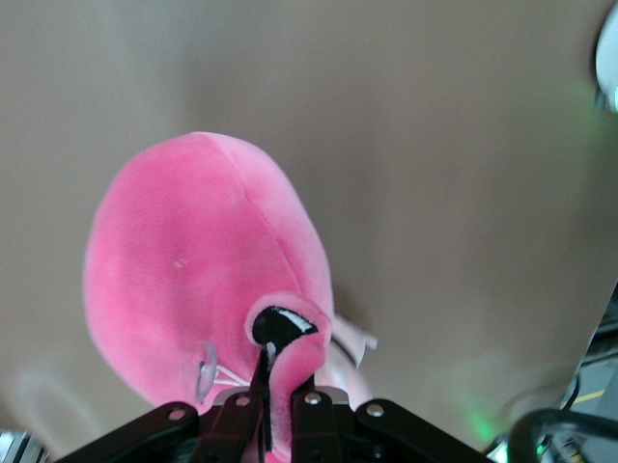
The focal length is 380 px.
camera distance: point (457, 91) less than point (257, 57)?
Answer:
no
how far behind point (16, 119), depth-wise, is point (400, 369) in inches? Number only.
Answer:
14.0
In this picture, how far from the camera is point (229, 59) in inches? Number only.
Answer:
16.7
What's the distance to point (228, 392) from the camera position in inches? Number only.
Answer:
5.2
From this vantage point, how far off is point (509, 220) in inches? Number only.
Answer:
25.5
